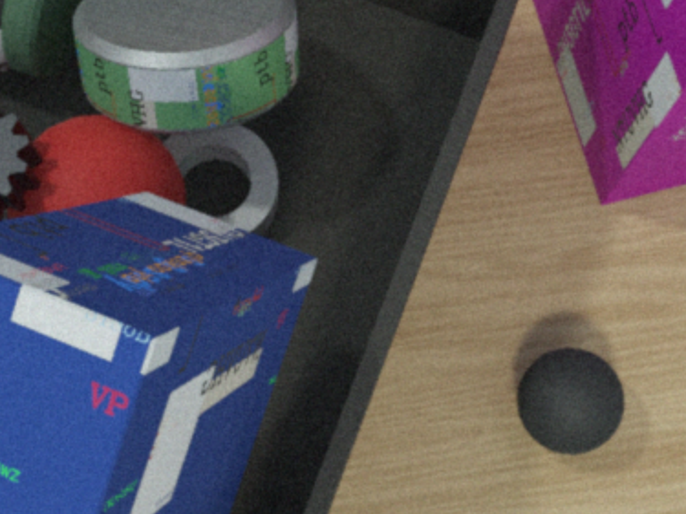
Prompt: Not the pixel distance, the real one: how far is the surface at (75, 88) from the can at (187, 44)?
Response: roughly 4.6 in

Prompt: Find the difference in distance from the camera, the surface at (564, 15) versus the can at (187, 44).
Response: Around 3.2 in, I think.

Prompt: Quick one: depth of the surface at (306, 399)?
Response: 22.6 in or so.

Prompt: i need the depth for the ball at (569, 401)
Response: 21.2 in.

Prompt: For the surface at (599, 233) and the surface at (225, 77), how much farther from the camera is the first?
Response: The surface at (599, 233) sits 3.7 in further back.

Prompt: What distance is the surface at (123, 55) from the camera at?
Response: Somewhere near 19.9 in.

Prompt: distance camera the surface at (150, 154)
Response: Estimated at 20.7 in.

